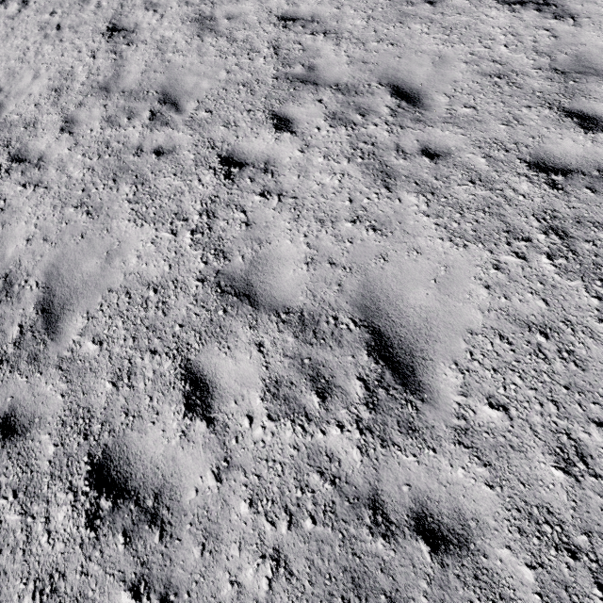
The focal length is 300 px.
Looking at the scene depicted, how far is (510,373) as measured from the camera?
8.80ft

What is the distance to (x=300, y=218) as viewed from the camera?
12.6 ft

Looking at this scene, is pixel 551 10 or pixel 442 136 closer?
pixel 442 136

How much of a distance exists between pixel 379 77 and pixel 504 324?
4473 millimetres

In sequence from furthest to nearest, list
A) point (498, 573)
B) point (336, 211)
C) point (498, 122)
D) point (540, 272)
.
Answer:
point (498, 122) > point (336, 211) > point (540, 272) > point (498, 573)

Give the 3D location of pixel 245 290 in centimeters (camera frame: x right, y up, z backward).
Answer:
(-64, 12, -347)

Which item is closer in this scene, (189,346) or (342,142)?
(189,346)

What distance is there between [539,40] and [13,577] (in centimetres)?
928

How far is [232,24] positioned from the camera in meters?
6.41

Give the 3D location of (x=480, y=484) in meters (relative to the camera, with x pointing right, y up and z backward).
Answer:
(1.41, -1.44, -2.36)

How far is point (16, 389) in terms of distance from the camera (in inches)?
131

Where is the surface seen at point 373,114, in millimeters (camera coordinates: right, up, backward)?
(1088, 2823, -4551)

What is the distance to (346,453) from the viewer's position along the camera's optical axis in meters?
2.59

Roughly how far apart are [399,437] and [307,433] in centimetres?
80

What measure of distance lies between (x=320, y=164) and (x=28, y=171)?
196 inches

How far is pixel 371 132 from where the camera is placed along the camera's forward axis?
4371 millimetres

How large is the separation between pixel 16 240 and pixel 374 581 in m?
5.93

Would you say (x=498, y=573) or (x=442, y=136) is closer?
(x=498, y=573)

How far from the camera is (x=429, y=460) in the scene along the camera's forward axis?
248 centimetres

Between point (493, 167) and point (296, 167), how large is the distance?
8.30ft

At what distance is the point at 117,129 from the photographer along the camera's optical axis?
530 centimetres

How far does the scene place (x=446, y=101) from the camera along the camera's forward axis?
4473 millimetres

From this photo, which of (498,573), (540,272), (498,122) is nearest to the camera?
(498,573)
